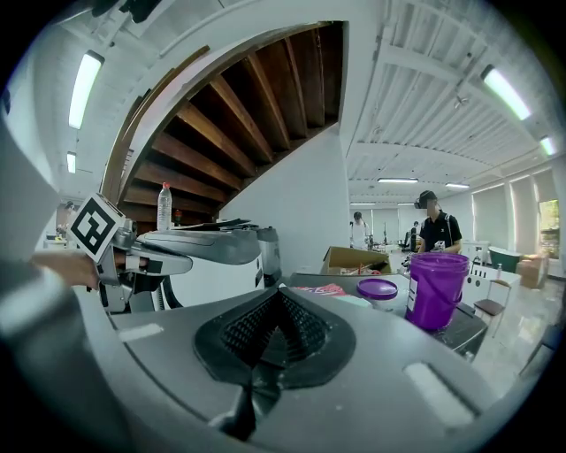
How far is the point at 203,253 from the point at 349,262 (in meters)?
1.05

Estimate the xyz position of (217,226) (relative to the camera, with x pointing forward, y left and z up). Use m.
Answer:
(0.566, 0.284, -0.020)

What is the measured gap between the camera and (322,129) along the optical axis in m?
1.48

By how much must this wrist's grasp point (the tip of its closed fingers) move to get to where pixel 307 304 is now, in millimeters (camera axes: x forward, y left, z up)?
(-29, -24, 0)

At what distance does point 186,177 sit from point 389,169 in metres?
4.04

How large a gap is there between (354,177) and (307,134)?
262.4 cm

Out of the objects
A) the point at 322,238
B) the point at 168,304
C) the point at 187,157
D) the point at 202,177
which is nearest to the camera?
the point at 168,304

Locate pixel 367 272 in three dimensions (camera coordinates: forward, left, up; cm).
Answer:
(91.4, -68.0, -40.7)

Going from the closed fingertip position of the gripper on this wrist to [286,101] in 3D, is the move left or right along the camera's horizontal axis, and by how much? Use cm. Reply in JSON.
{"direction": "right", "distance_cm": 5.9}

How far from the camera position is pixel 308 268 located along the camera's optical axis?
4.267 feet

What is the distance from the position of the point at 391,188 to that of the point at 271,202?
12.818 ft

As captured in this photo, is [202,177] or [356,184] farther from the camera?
[356,184]

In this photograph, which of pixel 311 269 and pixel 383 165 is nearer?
pixel 311 269

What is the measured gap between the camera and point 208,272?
0.38 meters

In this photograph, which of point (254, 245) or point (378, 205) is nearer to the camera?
point (254, 245)

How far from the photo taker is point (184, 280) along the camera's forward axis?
363mm

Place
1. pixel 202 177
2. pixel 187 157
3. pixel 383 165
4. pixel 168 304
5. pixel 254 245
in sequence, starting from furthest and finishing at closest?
1. pixel 383 165
2. pixel 202 177
3. pixel 187 157
4. pixel 254 245
5. pixel 168 304

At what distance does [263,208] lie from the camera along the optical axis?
1.64 meters

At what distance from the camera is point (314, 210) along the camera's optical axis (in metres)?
1.54

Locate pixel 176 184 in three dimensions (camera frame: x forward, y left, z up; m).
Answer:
(1.021, 0.961, 0.340)

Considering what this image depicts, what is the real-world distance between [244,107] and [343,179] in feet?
4.32

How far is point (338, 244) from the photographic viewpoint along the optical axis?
1505 mm

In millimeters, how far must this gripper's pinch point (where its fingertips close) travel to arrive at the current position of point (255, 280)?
490

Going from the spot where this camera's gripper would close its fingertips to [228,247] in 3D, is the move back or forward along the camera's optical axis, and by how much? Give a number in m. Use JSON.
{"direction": "forward", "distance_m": 0.345}

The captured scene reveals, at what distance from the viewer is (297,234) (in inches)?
61.61

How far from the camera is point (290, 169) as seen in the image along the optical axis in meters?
1.59

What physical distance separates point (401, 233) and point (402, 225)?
0.890 ft
